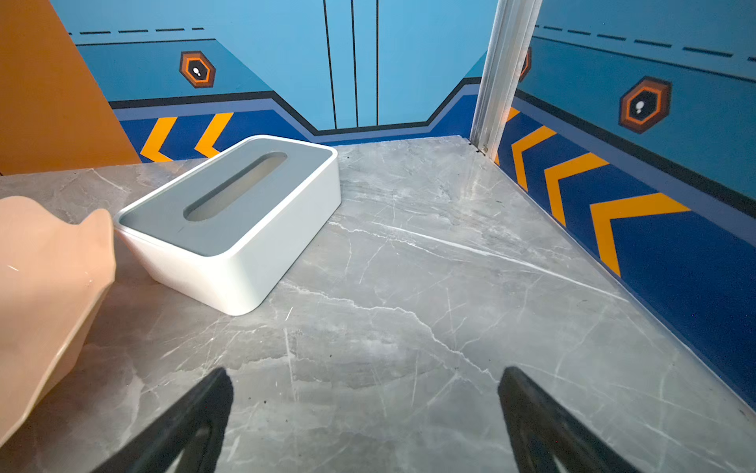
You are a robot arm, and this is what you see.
Q1. Should you shift left or right to be lined up with the beige plate located at (x=56, y=257)?
A1. Left

Q2. Question for the scene: gripper goes 3 inches ahead in its facing direction — is the beige plate located at (x=56, y=257) still beyond it?
A2. Yep

